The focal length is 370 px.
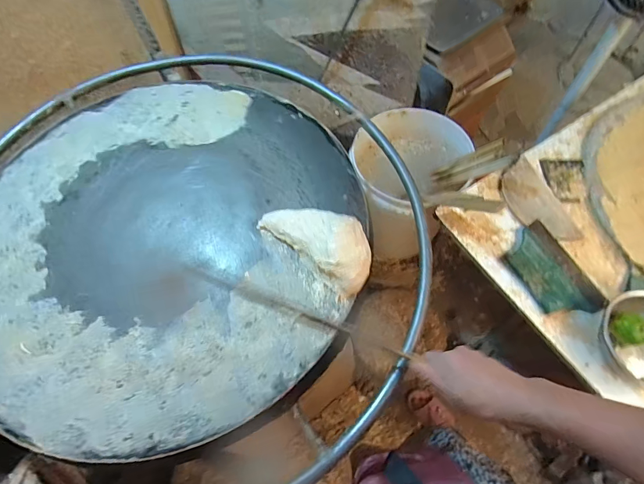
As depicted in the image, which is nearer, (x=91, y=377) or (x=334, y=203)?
(x=91, y=377)

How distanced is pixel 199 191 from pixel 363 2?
558mm

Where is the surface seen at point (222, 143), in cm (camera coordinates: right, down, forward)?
(-17.6, -17.5, 65.3)

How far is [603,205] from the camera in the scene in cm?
75.4

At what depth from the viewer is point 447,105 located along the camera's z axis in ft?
3.94

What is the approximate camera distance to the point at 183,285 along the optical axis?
1.732 ft

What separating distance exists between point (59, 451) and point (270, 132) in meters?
0.55

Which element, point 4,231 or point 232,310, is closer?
point 232,310

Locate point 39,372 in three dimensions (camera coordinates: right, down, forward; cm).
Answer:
(-36.8, 17.0, 48.0)

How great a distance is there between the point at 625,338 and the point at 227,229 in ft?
2.28

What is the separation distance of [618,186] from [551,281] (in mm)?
295

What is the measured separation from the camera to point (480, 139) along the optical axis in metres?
1.67

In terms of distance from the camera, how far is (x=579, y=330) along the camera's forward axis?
655 millimetres

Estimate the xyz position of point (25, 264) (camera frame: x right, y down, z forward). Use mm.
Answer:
(-444, 34, 552)

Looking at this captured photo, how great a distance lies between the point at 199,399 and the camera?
0.46m

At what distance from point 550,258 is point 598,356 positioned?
18.4 centimetres

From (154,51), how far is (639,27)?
2157mm

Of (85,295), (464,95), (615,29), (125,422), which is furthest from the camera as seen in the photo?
(464,95)

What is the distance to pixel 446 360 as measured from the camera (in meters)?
0.43

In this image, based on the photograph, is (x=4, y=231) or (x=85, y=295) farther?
(x=4, y=231)

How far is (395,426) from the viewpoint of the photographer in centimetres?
118.6

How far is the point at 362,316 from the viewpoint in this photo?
1140mm

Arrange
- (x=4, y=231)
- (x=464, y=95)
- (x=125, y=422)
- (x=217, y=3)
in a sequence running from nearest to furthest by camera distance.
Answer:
1. (x=125, y=422)
2. (x=4, y=231)
3. (x=217, y=3)
4. (x=464, y=95)
